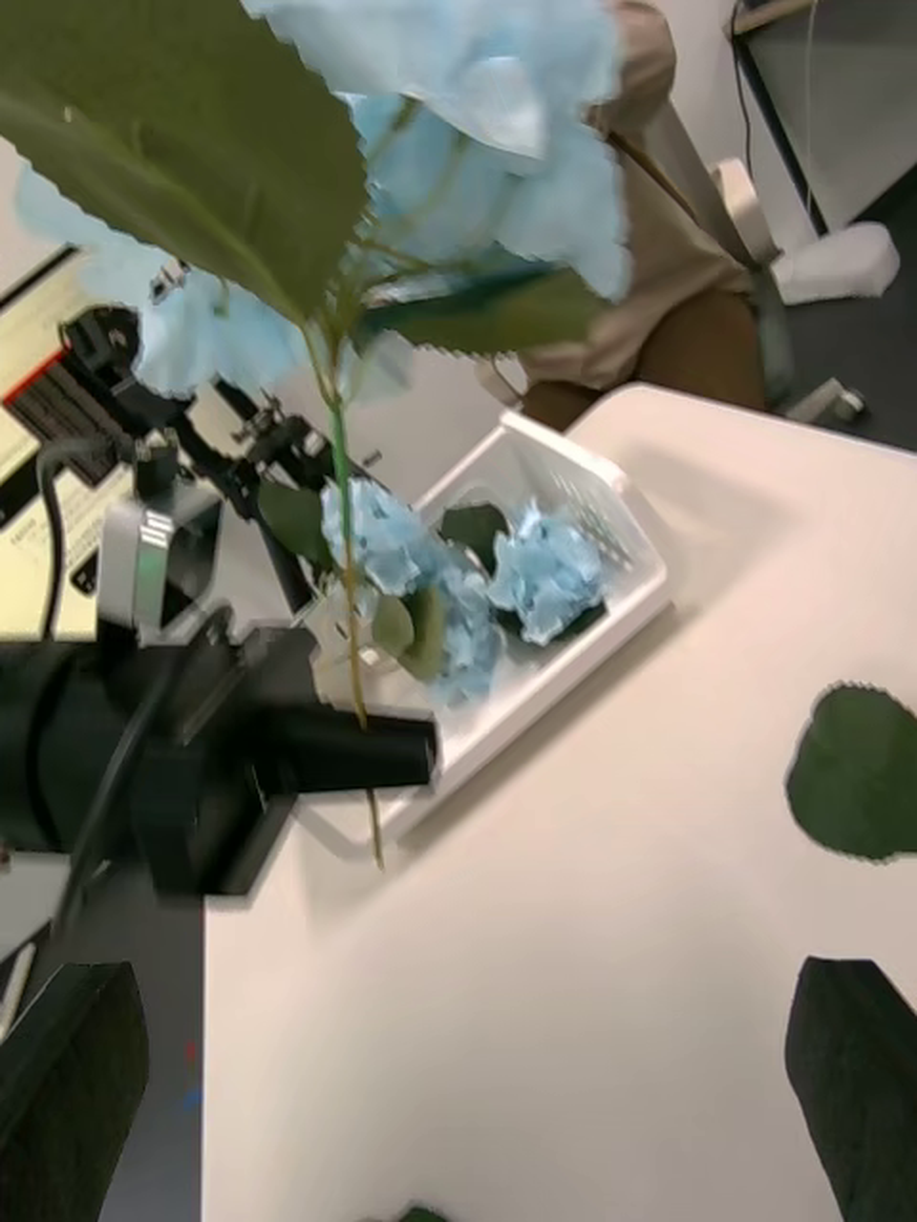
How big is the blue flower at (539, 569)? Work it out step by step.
Physical size ≈ 9.0 cm
Opposite edges: (510, 537), (579, 613)
Size in the image = √((579 − 510)² + (613 − 537)²) = 103 px
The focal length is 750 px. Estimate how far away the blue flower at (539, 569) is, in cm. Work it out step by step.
Depth = focal length × physical size / size in the image = 750 × 9.0 / 103 = 65.5 cm
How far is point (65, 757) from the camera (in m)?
0.26
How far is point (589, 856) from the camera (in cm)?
49.7
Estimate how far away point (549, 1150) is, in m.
0.39
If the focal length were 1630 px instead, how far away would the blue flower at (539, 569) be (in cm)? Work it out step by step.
Depth = focal length × physical size / size in the image = 1630 × 9.0 / 103 = 142.4 cm
